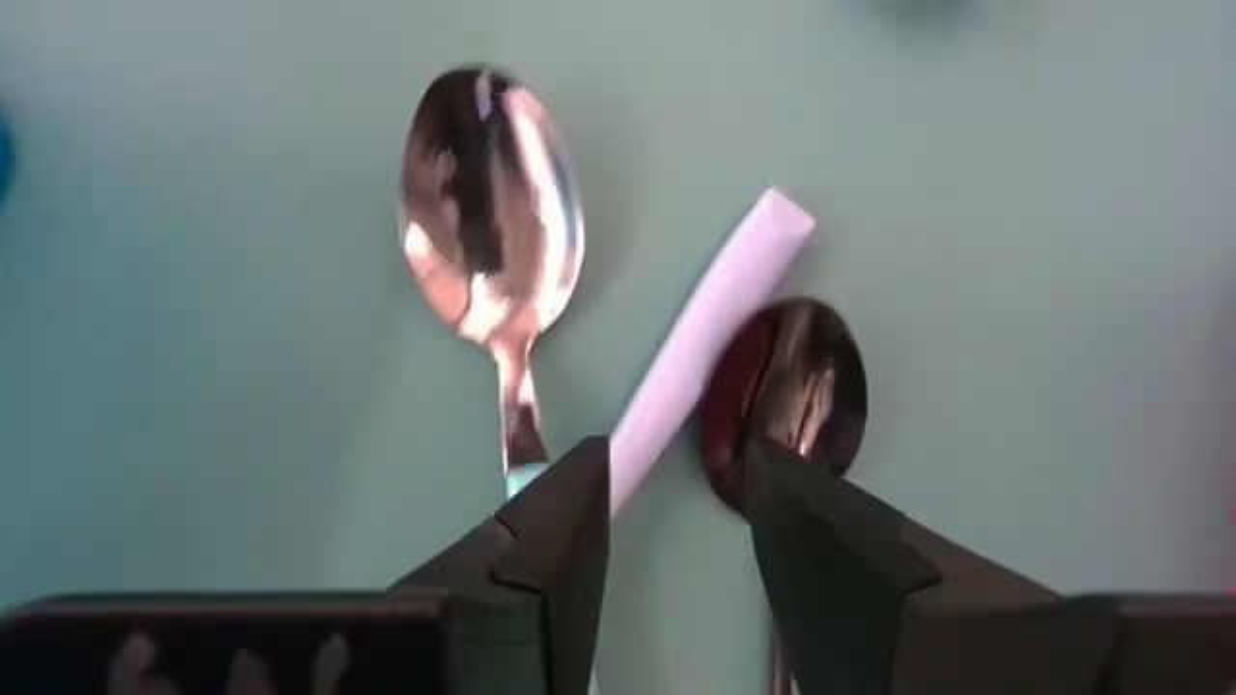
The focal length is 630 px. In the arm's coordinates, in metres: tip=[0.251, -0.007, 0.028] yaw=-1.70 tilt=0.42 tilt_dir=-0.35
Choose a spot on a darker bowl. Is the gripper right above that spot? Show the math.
Darker bowl: pixel (783, 394)
Going straight down, the gripper lands at: (655, 447)
Error right in the picture ≈ 0.026 m
Error up in the picture ≈ 0.011 m
Picture right, in the arm's axes = (cos(yaw), sin(yaw)) = (cos(-1.70), sin(-1.70)) = (-0.129, -0.992)
Picture up, in the arm's axes = (-sin(yaw), cos(yaw)) = (0.992, -0.129)
Move = error right · picture right + error up · picture up = 0.026 · (-0.129, -0.992) + 0.011 · (0.992, -0.129) = (0.008, -0.027) m
Goal = tip + move = (0.251, -0.007) + (0.008, -0.027) = (0.259, -0.034) m
Length of the move = √(0.008² + (-0.027)²) = 0.028 m
Lined up (within 0.02 m)? 0.028 ≥ 0.02, so no
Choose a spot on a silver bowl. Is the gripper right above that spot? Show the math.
Silver bowl: pixel (493, 194)
Going straight down, the gripper lands at: (655, 447)
Error right in the picture ≈ -0.036 m
Error up in the picture ≈ 0.055 m
Picture right, in the arm's axes = (cos(yaw), sin(yaw)) = (cos(-1.70), sin(-1.70)) = (-0.129, -0.992)
Picture up, in the arm's axes = (-sin(yaw), cos(yaw)) = (0.992, -0.129)
Move = error right · picture right + error up · picture up = -0.036 · (-0.129, -0.992) + 0.055 · (0.992, -0.129) = (0.059, 0.029) m
Goal = tip + move = (0.251, -0.007) + (0.059, 0.029) = (0.310, 0.022) m
Length of the move = √(0.059² + 0.029²) = 0.066 m
Lined up (within 0.02 m)? 0.066 ≥ 0.02, so no
